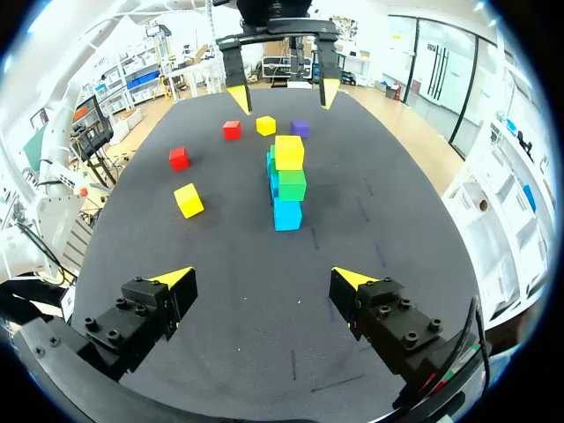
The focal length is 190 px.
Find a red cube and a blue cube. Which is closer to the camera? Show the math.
Red cube: at (179, 159), depth: about 29.6 cm
Blue cube: at (286, 211), depth: about 21.3 cm
Comparison: 21.3 < 29.6
Answer: blue cube
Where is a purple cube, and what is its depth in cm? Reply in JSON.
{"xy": [298, 127], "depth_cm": 34.3}
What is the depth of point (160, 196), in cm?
27.4
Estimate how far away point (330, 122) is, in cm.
41.9
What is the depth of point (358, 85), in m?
3.335
